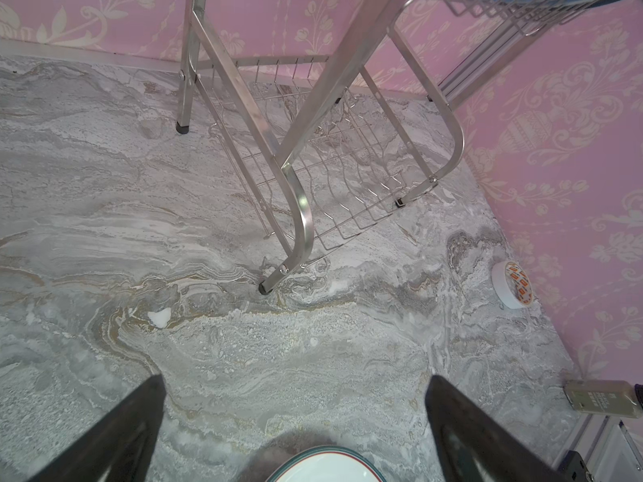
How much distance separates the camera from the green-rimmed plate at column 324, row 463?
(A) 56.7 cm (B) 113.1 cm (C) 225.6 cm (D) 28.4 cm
D
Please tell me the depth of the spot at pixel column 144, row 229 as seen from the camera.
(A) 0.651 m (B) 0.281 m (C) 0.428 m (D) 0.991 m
B
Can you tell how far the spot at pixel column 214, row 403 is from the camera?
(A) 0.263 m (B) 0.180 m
A
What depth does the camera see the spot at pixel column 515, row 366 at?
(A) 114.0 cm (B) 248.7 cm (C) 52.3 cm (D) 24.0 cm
C
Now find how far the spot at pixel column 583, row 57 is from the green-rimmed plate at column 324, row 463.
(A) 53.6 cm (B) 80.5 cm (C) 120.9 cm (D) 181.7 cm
B
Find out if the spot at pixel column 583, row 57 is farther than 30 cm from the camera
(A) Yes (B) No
A
